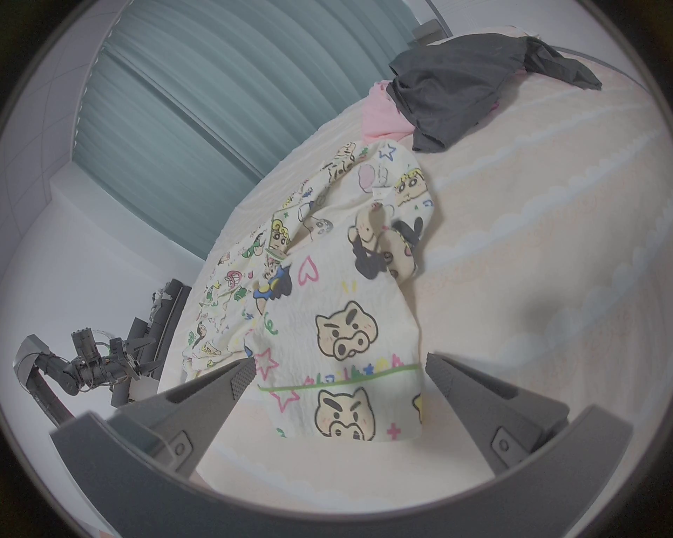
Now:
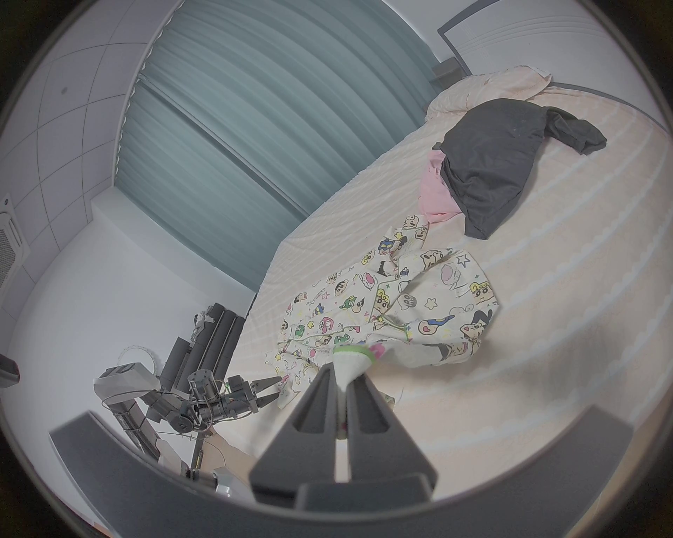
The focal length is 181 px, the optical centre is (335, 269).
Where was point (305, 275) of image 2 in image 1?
[239, 235]
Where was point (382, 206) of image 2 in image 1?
[327, 149]
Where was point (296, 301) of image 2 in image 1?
[219, 263]
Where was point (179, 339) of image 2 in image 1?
[136, 320]
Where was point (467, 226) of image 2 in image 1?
[417, 138]
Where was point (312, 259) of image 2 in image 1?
[249, 217]
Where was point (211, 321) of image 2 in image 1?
[169, 298]
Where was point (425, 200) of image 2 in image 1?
[365, 122]
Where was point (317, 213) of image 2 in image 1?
[270, 173]
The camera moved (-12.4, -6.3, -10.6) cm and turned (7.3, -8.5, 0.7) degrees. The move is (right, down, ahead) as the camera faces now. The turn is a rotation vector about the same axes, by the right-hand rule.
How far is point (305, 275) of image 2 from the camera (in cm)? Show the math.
Match in image 1: (239, 235)
Lens distortion: too large to triangulate
Depth ≈ 76.4 cm
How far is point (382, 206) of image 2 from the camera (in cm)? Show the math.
Match in image 1: (327, 149)
Lens distortion: too large to triangulate
Depth ≈ 61.8 cm
